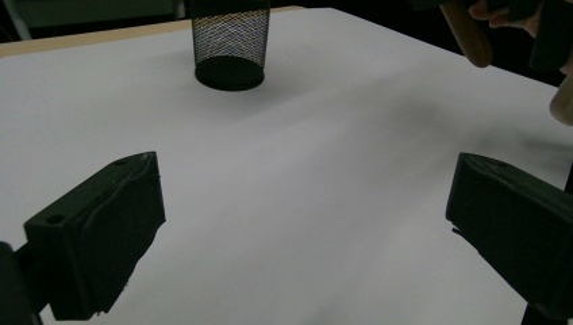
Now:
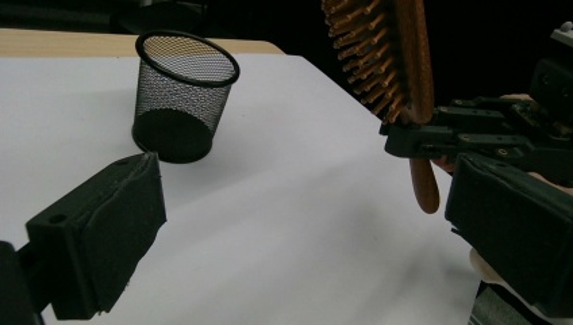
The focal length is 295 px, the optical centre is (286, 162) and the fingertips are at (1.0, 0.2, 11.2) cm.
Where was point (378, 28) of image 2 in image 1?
out of view
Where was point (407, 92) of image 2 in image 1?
out of view
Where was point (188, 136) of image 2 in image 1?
[241, 70]
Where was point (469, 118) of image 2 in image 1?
out of view
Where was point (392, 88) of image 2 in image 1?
out of view
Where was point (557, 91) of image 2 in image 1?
out of view
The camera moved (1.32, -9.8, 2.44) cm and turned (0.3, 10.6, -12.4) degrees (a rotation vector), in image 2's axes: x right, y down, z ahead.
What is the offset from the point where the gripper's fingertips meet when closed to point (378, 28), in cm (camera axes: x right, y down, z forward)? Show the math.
In image 1: out of view, so can't triangulate
Depth by eye ≈ 14.2 cm
Right of the camera = (x - centre x) * depth / focal length = (378 - 286) * 14.2 / 295 = 4.4 cm
Down from the camera = (y - centre y) * depth / focal length = (28 - 162) * 14.2 / 295 = -6.5 cm
From the fingertips = (right, down, depth) - fingertips = (4.4, -6.5, 14.2) - (1.0, 0.2, 11.2) = (3.4, -6.7, 3.0) cm
Between the fingers? no
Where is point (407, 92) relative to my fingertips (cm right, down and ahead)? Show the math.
In image 1: out of view, so can't triangulate
Depth by eye ≈ 15.9 cm
Right of the camera = (x - centre x) * depth / focal length = (407 - 286) * 15.9 / 295 = 6.5 cm
Down from the camera = (y - centre y) * depth / focal length = (92 - 162) * 15.9 / 295 = -3.8 cm
From the fingertips = (right, down, depth) - fingertips = (6.5, -3.8, 15.9) - (1.0, 0.2, 11.2) = (5.5, -4.0, 4.7) cm
Between the fingers? no
